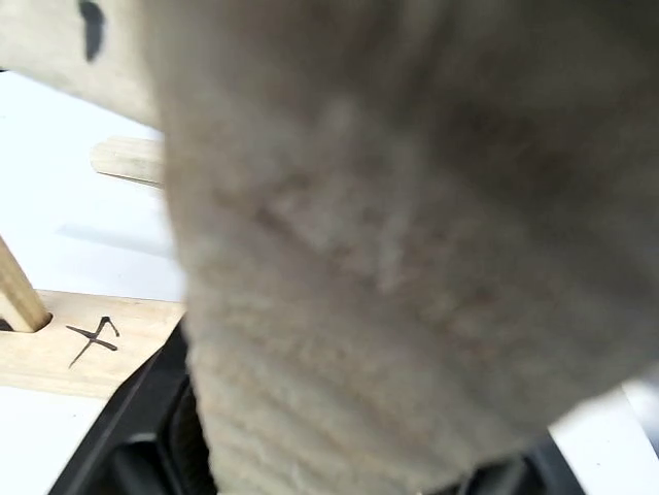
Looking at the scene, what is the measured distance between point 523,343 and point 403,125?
0.108 ft

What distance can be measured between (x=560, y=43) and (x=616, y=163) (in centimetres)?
1.6

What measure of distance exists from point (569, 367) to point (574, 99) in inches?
1.34

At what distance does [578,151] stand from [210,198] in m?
0.05

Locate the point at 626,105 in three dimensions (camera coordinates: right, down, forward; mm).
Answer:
(36, -20, 38)

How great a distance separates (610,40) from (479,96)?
0.050 feet

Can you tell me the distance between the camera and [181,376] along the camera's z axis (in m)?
0.06

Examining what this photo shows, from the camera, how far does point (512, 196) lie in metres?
0.04

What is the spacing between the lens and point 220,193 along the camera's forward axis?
41mm

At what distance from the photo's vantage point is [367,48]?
3.8 centimetres

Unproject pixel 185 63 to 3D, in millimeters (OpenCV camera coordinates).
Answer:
(-19, -27, 41)

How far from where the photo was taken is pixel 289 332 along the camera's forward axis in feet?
0.15

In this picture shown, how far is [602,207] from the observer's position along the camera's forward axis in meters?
0.04

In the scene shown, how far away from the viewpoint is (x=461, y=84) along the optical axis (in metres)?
0.04

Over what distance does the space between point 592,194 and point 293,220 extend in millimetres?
39

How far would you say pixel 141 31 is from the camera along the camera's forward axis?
0.138ft

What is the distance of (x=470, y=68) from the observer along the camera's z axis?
0.124 ft

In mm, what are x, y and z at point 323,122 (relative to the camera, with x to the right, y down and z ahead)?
(-1, -19, 40)
